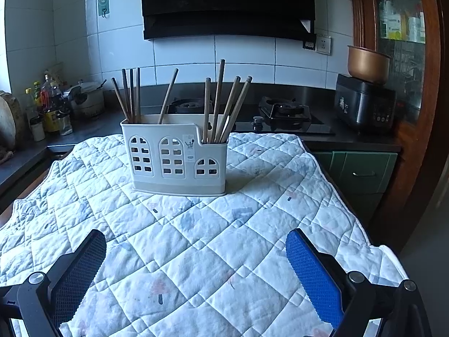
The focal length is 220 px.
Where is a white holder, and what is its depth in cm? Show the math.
Location: (169, 159)
Endpoints: (127, 155), (226, 155)
Size in pixels = 226 - 127 = 99 px
Actual size ≈ 18.6 cm
Depth = focal length · actual size / size in pixels = 220 · 18.6 / 99 = 41.3 cm
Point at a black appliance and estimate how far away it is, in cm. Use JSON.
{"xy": [365, 105], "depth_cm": 70.0}
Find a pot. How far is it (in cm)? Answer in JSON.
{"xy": [367, 64], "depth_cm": 65.4}
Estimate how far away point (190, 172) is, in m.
0.410
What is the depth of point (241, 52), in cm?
106.2
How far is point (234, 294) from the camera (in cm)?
24.3
